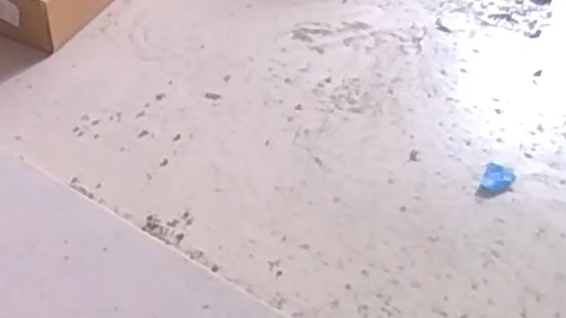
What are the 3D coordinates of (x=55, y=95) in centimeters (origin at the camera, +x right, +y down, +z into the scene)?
(-22.3, -6.3, 66.5)

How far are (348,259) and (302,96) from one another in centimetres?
20.2

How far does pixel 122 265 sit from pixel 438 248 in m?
0.26

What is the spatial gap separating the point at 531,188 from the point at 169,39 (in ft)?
1.30

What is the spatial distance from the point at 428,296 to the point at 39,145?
1.183ft

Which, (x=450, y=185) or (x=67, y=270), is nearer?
(x=67, y=270)

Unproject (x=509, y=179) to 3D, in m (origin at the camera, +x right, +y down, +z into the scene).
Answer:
(0.210, 0.018, 0.652)

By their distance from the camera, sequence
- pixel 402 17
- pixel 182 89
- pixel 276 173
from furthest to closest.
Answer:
1. pixel 402 17
2. pixel 182 89
3. pixel 276 173

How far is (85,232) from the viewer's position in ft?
1.82

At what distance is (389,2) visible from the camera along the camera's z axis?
32.91 inches

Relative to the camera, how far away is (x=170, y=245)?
56.1cm

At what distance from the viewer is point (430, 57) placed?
77.1 cm

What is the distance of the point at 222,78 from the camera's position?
2.323 ft

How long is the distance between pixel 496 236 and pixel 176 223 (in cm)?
27.3

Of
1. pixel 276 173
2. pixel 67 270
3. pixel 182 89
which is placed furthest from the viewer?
pixel 182 89

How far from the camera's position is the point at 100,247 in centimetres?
54.8

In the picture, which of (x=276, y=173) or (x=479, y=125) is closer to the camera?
(x=276, y=173)

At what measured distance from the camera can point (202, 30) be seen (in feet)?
2.48

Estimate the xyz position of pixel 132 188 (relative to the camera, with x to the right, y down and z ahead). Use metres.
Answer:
(-0.130, 0.025, 0.598)

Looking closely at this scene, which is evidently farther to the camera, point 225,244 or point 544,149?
point 544,149

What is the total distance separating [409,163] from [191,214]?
21.2 cm

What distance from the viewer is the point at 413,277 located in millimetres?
568

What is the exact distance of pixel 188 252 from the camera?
1.832ft
